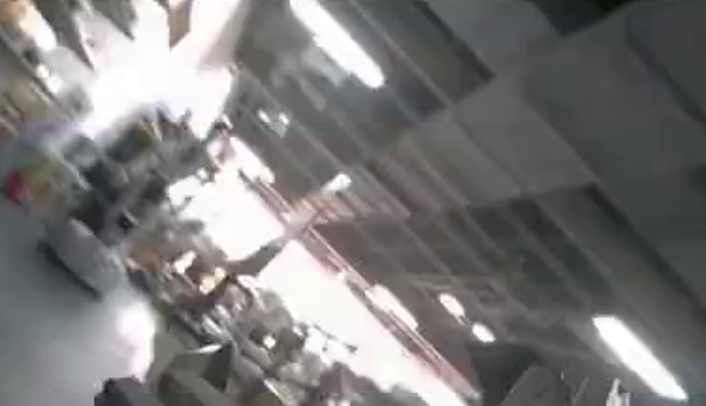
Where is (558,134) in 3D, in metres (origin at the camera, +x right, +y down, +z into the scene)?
(1.516, -0.508, 4.683)

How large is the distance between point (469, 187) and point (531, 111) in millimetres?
1812

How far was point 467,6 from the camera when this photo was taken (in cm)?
518.6

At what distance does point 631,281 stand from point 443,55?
2685 millimetres

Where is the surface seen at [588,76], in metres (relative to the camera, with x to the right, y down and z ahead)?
(1.492, -0.806, 4.022)

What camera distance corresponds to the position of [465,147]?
19.794 feet

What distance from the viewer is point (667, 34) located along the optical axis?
3.31 m

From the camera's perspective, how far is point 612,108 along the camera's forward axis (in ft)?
13.23

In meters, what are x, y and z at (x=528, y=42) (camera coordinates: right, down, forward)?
(1.353, -1.245, 4.895)

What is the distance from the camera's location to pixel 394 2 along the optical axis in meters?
5.86

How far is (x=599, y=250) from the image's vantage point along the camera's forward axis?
5.75 meters

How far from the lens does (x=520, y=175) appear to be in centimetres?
553.8

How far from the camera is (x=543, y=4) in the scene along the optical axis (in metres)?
4.48

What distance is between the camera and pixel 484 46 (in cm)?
536.8
